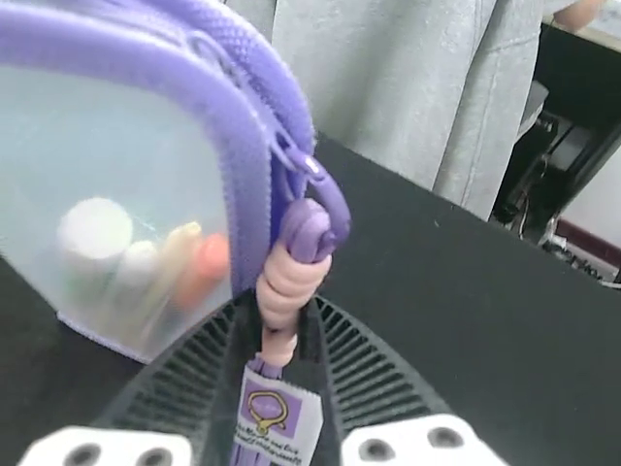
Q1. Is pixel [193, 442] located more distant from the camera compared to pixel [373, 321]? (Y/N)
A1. N

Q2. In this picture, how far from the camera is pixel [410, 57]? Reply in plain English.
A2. Depth: 53.3 centimetres.

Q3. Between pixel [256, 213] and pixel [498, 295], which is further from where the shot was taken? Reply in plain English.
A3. Pixel [498, 295] is the more distant one.

